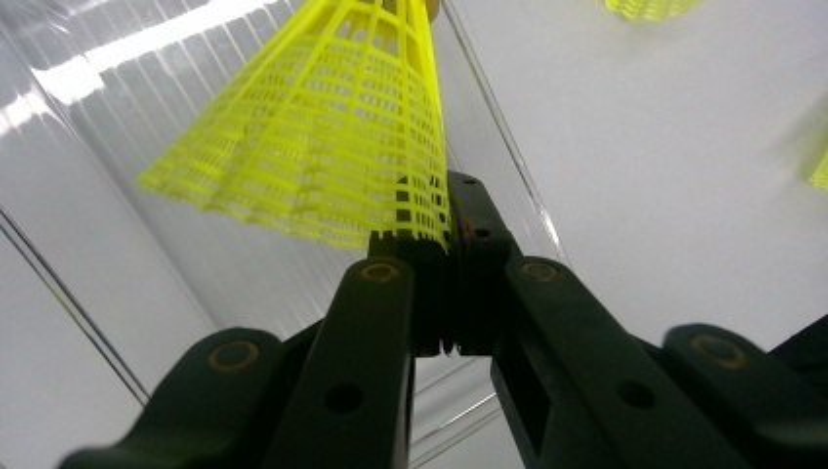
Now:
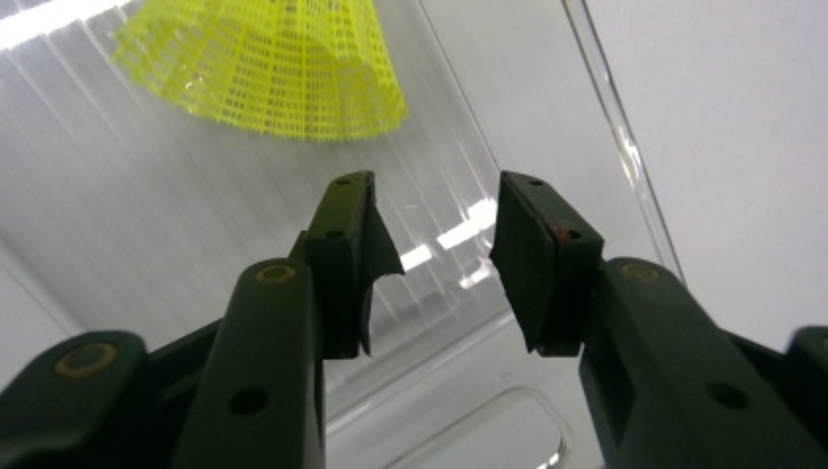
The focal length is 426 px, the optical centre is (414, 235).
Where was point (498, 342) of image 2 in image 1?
hidden
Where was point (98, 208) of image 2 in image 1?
[220, 225]
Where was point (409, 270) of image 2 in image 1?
hidden
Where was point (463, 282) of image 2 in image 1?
hidden
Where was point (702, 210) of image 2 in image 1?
[630, 239]
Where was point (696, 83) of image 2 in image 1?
[620, 150]
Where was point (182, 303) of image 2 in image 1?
[266, 290]
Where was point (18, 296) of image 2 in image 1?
[167, 280]
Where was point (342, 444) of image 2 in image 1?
hidden
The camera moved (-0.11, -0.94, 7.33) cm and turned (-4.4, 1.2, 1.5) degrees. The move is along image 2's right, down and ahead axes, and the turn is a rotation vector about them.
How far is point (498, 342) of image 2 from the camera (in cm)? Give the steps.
Same point in image 1: hidden, so can't triangulate
Depth by eye ≈ 17.6 cm
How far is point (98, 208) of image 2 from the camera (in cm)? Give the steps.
Same point in image 1: (220, 225)
Lens distortion: small
With the camera's turn undone = (220, 225) rotated by (4.4, -1.2, -1.5) degrees = (208, 197)
Disparity in x = 208 − 98 = 110 px
Pixels from centre = 208 − 414 = -206 px
Depth = (focal length × move right − pixels from centre × move ahead) / disparity = (426 × (-0.11) − (-206) × 7.33) / 110 = (-46.86 − (-1509.98)) / 110 = 1463.12 / 110 = 13.3 cm
